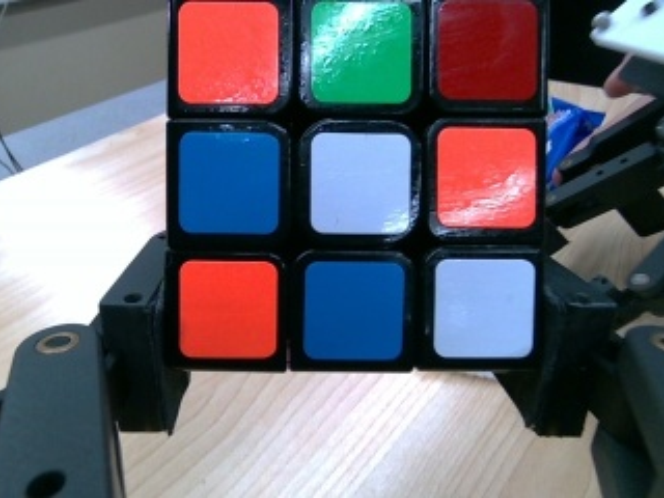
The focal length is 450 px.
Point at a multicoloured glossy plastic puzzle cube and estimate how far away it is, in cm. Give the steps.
Position in the image: (357, 108)
Edge pixels: (168, 181), (540, 187)
Size in the image = √((540 - 168)² + (187 - 181)²) = 372 px
Actual size ≈ 6.2 cm
Depth = focal length · actual size / size in the image = 450 · 6.2 / 372 = 7.5 cm
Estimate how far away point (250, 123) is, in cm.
7.4
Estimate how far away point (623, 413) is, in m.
0.067
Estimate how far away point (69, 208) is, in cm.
36.9
